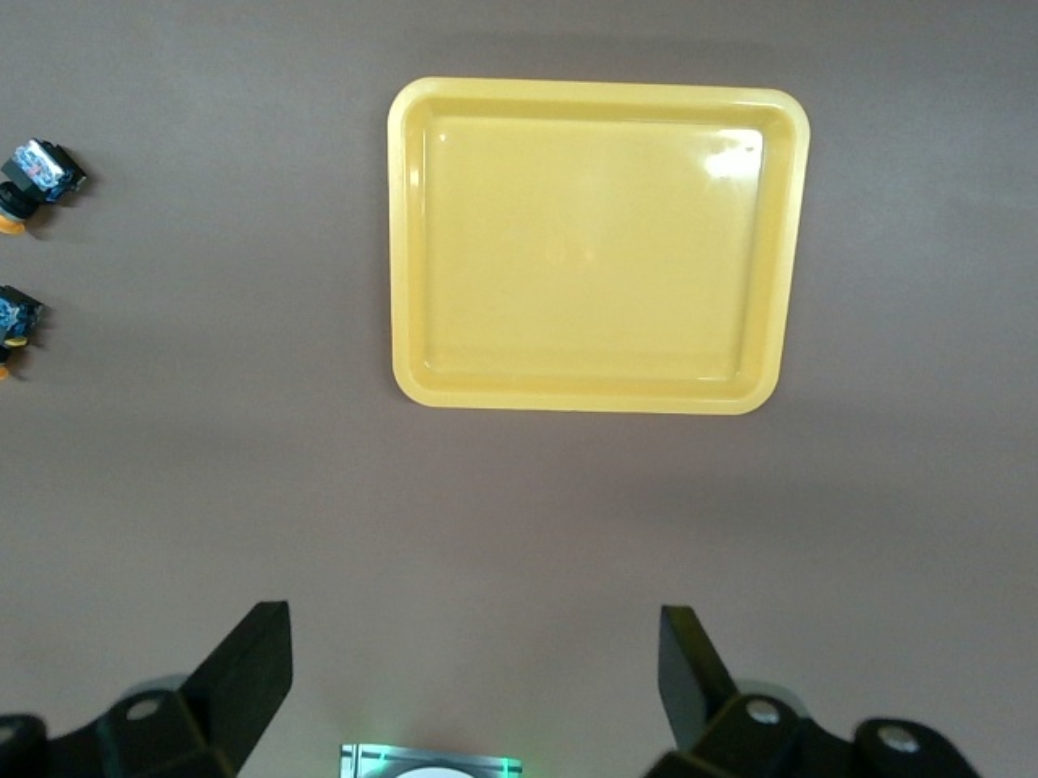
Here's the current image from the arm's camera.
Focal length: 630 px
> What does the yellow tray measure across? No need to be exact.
About 333 mm.
